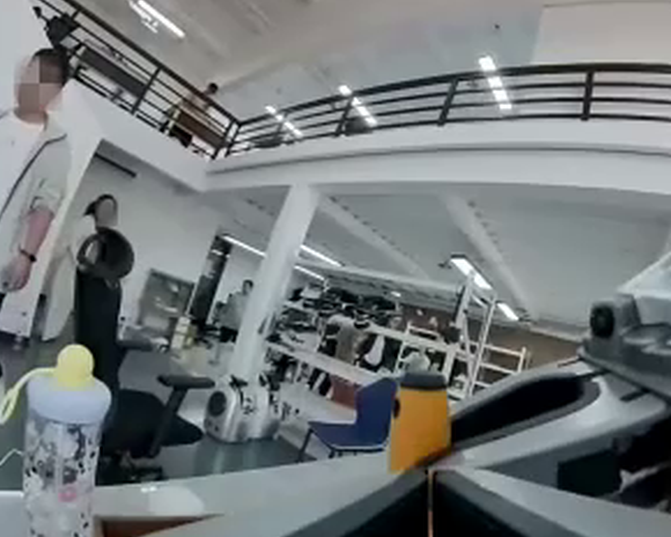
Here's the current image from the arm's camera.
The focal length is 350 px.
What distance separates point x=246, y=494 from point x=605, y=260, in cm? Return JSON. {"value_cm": 406.2}
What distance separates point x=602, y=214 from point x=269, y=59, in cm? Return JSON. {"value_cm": 505.3}
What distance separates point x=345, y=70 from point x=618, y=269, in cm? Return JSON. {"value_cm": 431.5}
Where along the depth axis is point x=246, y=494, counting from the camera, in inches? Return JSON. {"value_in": 23.0}
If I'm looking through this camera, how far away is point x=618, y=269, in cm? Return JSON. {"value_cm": 315.3}
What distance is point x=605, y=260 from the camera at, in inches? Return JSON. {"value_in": 122.8}
